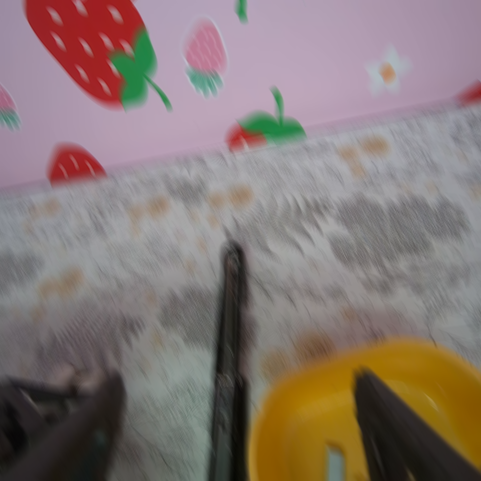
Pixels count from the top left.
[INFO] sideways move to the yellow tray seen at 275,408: Right: 1 inch.
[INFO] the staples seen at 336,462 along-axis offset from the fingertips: 2 inches.
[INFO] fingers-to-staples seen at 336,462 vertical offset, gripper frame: Down: 6 inches.
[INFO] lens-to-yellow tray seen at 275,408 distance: 8 inches.
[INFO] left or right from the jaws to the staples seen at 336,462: Right.
